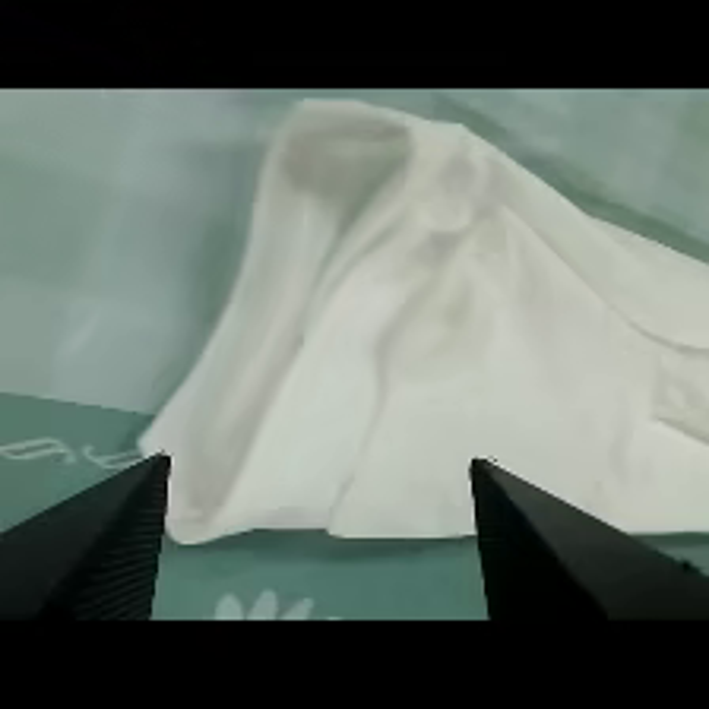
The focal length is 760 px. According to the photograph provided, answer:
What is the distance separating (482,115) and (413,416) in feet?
0.46

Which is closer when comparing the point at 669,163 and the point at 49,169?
the point at 49,169

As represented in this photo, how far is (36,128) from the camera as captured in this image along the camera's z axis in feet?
0.83

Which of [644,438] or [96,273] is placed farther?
[644,438]

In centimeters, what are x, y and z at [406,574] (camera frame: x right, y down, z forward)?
(3.8, 10.3, 37.7)

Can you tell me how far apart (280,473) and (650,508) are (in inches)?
10.14

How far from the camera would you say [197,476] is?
302 millimetres

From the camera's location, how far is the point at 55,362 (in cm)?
27.0

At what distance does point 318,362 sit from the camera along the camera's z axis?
0.32 m

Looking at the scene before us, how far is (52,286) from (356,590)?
0.20m

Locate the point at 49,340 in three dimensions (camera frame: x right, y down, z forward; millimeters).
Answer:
(-99, -9, 268)

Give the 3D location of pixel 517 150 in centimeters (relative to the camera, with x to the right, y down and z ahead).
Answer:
(8.7, -10.1, 35.4)

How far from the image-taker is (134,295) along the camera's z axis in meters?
0.28

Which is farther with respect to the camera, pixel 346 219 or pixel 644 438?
pixel 644 438

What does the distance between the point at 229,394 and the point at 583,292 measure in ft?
0.65

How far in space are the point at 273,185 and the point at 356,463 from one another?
0.13 meters

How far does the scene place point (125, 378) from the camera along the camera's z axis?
0.28 m

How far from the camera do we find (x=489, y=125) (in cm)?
34.3

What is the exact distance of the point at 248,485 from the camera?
1.014 feet

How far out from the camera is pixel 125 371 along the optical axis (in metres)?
0.28

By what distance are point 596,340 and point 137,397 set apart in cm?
24.4
